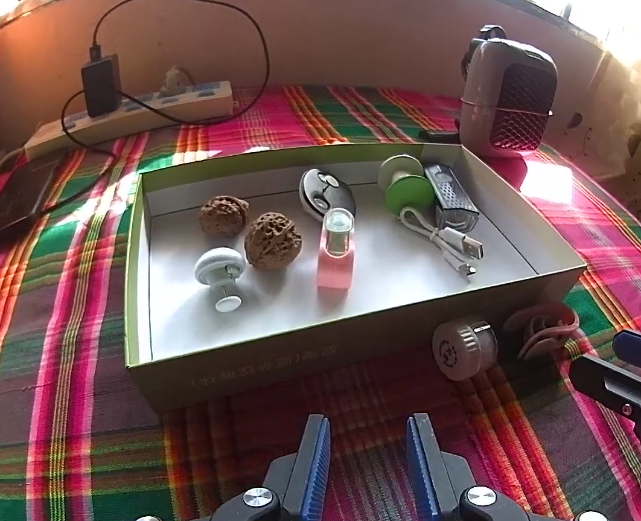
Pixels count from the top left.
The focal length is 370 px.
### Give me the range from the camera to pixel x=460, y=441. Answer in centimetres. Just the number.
13.5

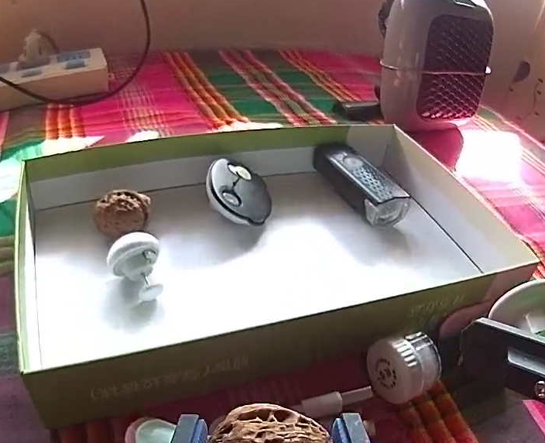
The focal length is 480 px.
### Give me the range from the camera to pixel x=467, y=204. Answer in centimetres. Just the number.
26.5

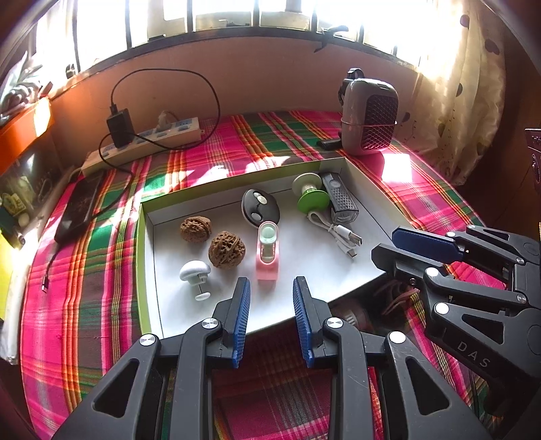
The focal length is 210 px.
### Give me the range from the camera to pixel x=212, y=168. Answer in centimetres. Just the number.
27.1

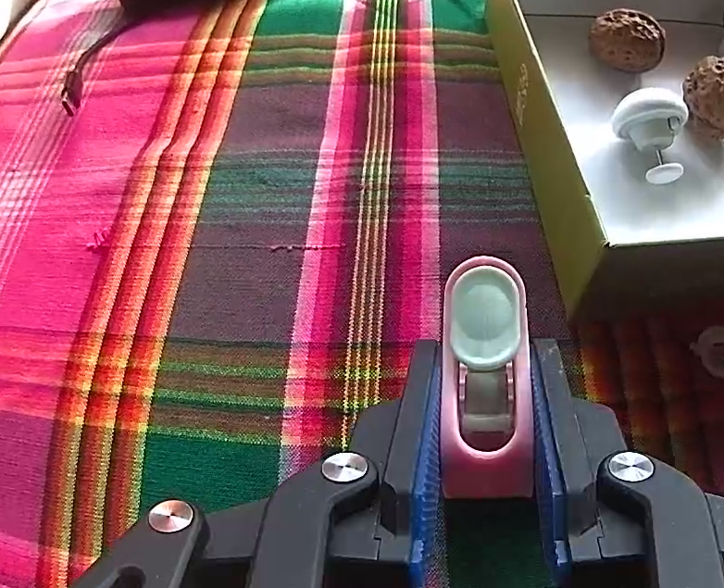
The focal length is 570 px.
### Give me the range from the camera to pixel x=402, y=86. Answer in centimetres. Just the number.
19.7

